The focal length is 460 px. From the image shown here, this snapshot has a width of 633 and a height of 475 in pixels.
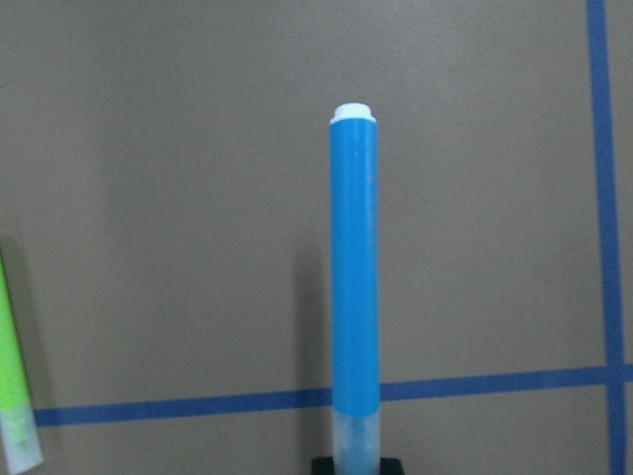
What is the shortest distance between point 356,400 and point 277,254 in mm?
120

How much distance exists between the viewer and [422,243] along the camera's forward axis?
0.25m

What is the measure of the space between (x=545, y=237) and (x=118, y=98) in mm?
246

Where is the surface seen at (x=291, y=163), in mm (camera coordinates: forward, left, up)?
(250, 14, 39)

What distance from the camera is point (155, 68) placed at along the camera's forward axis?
0.827 feet

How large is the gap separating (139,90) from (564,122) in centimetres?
23.2

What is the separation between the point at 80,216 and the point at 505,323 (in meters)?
0.24

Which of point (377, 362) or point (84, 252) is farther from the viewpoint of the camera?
point (84, 252)

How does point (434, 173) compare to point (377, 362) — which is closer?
point (377, 362)

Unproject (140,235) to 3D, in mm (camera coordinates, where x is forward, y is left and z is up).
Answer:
(252, 97, 0)

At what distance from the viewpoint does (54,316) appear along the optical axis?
252 millimetres

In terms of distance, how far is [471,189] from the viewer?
247 millimetres

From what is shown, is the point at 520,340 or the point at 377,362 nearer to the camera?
the point at 377,362

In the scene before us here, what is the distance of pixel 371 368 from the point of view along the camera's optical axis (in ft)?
0.47

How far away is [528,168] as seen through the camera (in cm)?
24.6

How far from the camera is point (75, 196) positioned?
9.94 inches

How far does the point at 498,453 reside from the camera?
0.25 meters

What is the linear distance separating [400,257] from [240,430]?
0.424ft

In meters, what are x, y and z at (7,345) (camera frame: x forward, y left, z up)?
(0.242, 0.164, -0.058)

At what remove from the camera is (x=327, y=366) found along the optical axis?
0.25 meters

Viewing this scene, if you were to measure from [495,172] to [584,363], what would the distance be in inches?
4.48
